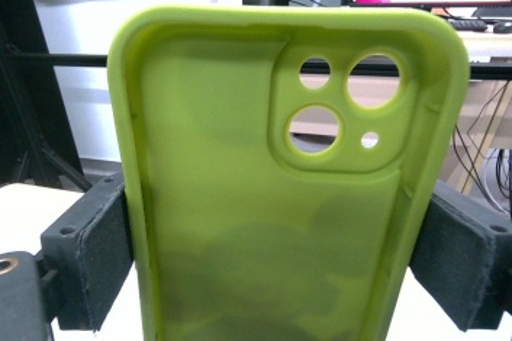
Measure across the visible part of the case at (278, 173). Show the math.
True span ≈ 7.1 cm
Opposite edges: (125, 173), (438, 173)
Span in pixels = 438 - 125 = 313 px
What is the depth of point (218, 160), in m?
0.076
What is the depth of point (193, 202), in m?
0.081
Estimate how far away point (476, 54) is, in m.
1.029
